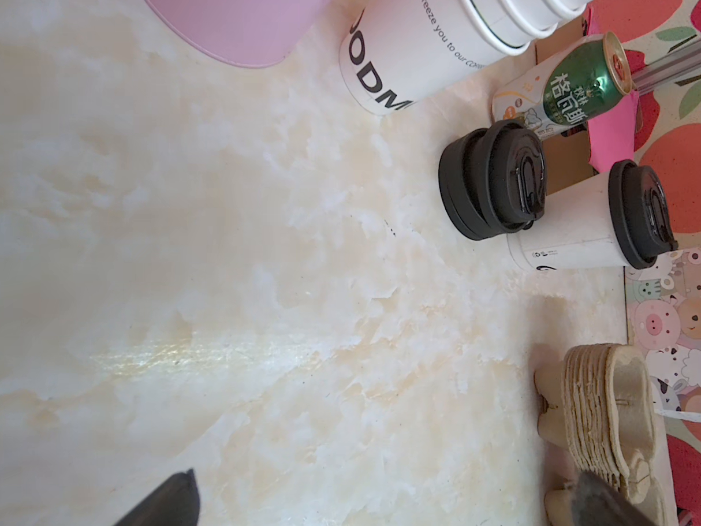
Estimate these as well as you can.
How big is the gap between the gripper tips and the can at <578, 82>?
Roughly 362 mm.
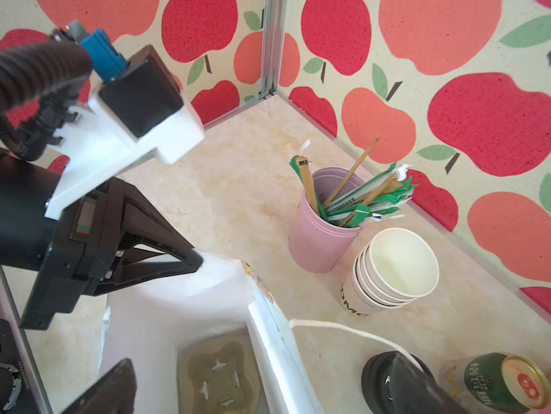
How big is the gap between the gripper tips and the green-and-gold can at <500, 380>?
Roughly 387 mm.
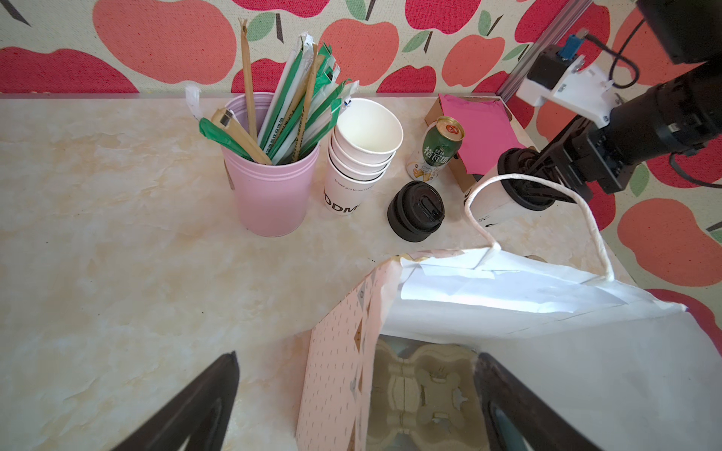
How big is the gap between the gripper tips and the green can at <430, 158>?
Roughly 417 mm.
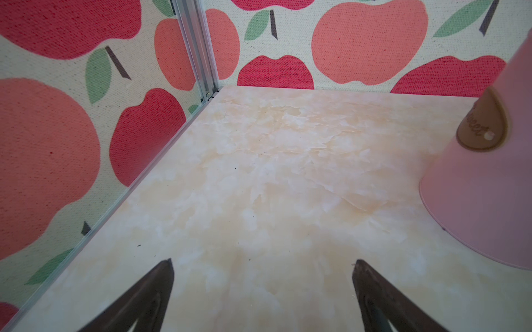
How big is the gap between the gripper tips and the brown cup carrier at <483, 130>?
Roughly 182 mm.
